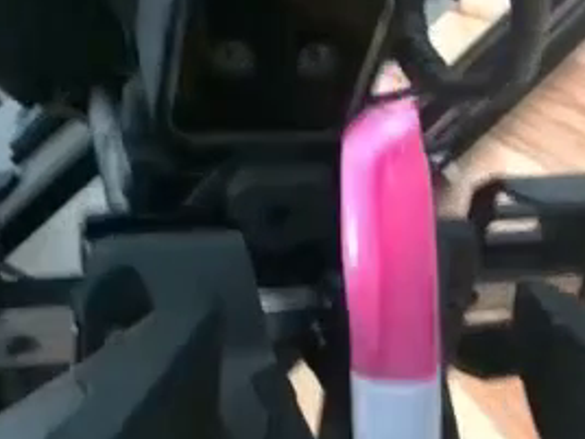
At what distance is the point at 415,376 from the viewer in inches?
4.01

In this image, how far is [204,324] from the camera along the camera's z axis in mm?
91

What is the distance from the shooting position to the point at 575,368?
8.6cm

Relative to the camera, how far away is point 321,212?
15.8 cm

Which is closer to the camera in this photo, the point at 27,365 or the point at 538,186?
the point at 27,365

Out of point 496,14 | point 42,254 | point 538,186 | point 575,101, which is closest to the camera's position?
point 538,186

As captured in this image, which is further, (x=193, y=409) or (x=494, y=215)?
(x=494, y=215)

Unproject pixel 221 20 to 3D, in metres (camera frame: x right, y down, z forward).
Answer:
(-0.014, -0.038, 0.135)

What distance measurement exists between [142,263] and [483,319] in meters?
0.107

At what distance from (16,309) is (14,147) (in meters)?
0.973

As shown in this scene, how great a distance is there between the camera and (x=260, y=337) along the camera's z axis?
124 mm

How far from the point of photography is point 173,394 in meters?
0.080

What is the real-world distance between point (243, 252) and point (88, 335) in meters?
0.031

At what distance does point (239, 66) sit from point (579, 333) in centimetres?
8.7

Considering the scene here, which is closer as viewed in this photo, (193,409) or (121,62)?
(193,409)

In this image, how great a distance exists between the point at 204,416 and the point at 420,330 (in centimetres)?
3.2

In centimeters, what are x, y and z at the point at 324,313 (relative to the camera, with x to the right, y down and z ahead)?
(0.7, 2.1, 15.9)

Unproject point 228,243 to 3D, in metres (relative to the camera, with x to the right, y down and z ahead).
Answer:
(-0.012, 0.004, 0.131)

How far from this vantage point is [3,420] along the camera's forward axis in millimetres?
66

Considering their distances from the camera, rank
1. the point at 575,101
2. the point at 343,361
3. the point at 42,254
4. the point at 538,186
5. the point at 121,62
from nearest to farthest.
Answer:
the point at 343,361 < the point at 538,186 < the point at 121,62 < the point at 575,101 < the point at 42,254

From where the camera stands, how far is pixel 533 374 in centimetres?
9.8

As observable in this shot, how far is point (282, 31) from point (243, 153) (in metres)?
0.030

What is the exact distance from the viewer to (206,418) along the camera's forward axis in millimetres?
95
